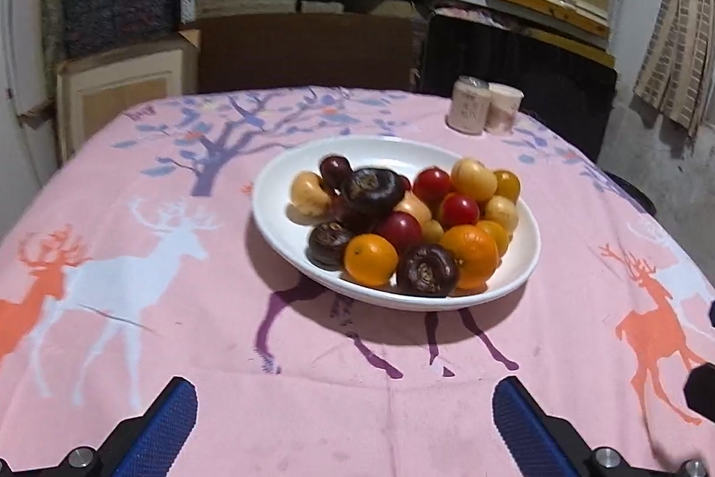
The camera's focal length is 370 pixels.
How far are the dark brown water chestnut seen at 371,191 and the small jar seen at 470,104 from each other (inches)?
approx. 15.4 inches

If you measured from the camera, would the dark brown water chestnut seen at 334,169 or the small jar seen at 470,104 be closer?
the dark brown water chestnut

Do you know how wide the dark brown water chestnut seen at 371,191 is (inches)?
approx. 1.7 inches

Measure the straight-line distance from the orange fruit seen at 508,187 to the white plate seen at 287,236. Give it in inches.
approx. 8.3 inches

